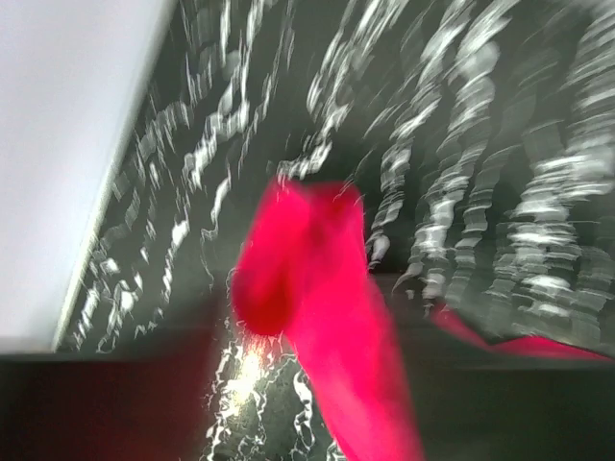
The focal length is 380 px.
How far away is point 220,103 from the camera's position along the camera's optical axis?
0.449 m

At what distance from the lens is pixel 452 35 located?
412mm

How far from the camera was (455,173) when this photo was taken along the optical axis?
1.347 feet

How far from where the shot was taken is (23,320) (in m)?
0.469

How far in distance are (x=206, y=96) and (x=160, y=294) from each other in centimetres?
24.7

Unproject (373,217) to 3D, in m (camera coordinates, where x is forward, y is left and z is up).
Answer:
(0.423, -0.072, 0.019)

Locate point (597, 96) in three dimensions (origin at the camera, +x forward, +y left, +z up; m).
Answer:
(0.391, -0.304, 0.145)

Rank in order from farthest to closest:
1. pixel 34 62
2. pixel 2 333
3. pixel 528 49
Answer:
1. pixel 2 333
2. pixel 528 49
3. pixel 34 62

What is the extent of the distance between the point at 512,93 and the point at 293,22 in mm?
260

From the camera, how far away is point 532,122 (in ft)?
1.311

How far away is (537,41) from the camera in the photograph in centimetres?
39.9

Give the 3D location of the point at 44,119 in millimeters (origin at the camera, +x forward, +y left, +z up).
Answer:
(398, 284, 123)

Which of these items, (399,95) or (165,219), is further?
(165,219)

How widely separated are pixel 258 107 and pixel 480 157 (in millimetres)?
260

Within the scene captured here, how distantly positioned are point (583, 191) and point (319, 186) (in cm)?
28.2

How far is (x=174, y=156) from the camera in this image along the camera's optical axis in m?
0.457

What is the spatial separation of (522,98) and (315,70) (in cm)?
22.9

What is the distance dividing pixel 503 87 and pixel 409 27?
0.123 meters

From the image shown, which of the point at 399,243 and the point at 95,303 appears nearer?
the point at 399,243

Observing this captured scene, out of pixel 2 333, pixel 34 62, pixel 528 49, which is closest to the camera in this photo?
pixel 34 62

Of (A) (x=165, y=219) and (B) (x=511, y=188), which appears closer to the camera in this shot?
(B) (x=511, y=188)

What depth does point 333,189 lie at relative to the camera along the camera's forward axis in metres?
0.429

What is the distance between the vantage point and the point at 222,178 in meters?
0.448
